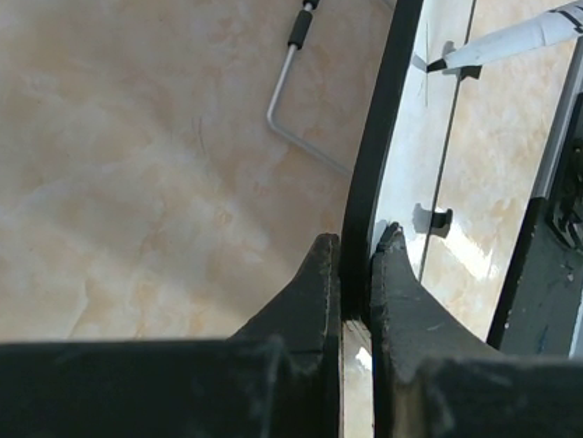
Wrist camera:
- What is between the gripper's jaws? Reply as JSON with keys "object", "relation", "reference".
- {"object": "black-edged strip", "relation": "between", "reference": "gripper jaws"}
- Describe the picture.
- Dark gripper jaws close on a long black-edged strip above a beige marbled surface, with a black-tipped pen at the upper right and a bent metal rod at the top.
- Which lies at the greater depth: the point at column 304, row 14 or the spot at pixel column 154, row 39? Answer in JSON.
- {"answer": "point at column 304, row 14"}
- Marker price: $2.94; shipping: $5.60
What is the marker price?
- $2.94
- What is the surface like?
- Beige, marble-patterned surface
